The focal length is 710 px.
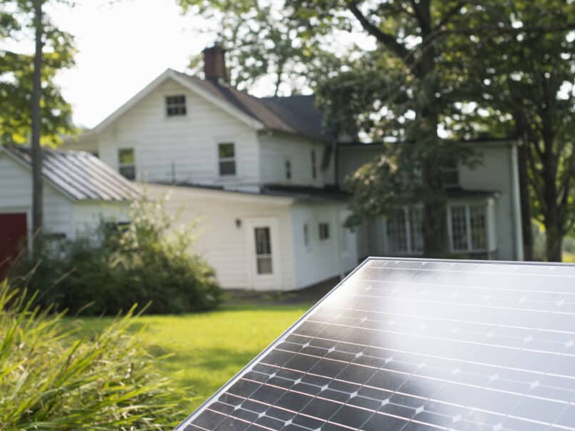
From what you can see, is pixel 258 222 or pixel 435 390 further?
pixel 258 222

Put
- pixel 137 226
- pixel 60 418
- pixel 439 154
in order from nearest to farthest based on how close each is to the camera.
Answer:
pixel 60 418, pixel 137 226, pixel 439 154

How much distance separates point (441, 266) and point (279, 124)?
25.6 meters

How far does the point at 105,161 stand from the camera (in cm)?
2924

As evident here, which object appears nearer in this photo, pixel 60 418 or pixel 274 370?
pixel 274 370

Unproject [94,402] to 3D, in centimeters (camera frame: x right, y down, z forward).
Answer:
(-142, 138, 529)

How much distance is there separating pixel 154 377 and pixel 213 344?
451 centimetres

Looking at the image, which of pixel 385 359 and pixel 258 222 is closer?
pixel 385 359

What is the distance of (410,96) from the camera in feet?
74.2

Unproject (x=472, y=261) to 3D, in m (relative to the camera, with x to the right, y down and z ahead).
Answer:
(1.06, 0.27, 4.01)

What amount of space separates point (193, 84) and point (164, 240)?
10.3 meters

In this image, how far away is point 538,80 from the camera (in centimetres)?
2837

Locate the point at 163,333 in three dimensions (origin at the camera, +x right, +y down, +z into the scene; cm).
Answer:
(-212, 202, 1224)

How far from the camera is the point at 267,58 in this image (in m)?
43.9

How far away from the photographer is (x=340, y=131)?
1039 inches

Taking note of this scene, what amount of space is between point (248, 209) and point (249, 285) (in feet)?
9.11

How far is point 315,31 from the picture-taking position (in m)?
19.4

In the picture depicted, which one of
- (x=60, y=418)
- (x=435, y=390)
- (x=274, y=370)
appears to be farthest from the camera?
(x=60, y=418)

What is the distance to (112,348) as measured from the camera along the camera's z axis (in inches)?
256

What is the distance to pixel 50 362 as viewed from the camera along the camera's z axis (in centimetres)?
591

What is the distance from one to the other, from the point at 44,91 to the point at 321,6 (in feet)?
27.8

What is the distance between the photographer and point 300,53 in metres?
42.6

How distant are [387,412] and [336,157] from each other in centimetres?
3255
